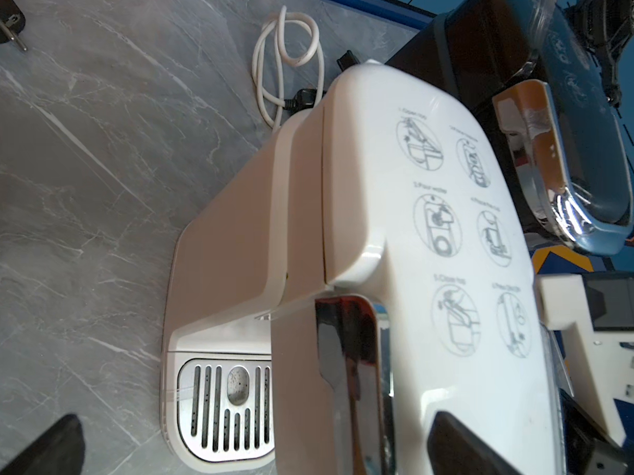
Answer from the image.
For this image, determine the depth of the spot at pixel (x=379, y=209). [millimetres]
127 millimetres.

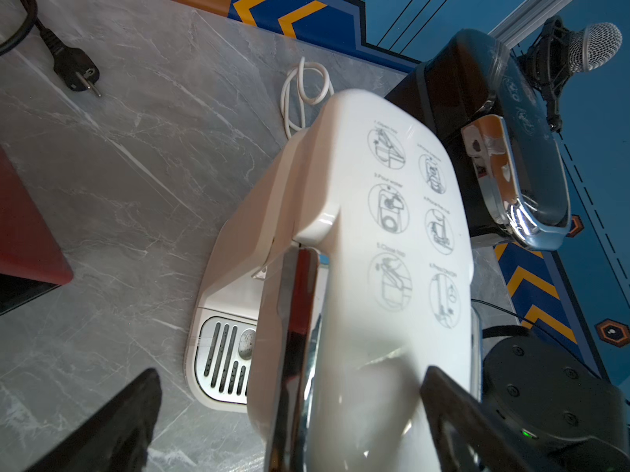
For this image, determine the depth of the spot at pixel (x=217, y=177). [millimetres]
335 millimetres.

